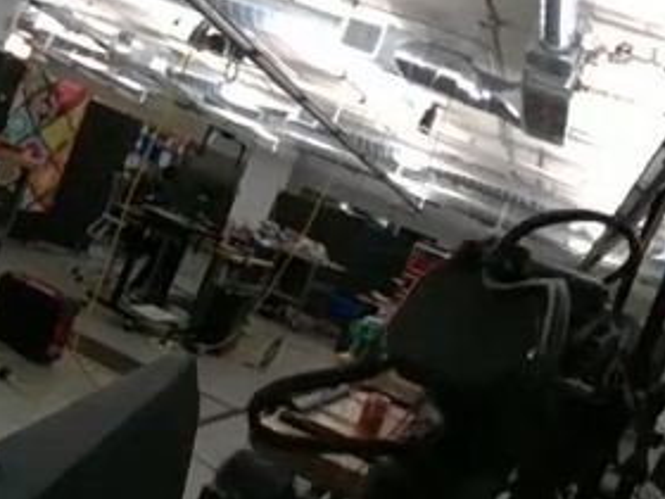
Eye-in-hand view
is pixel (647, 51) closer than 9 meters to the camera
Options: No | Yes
Yes
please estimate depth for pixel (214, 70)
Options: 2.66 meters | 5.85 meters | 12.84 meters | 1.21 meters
5.85 meters
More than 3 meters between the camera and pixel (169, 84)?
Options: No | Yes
Yes
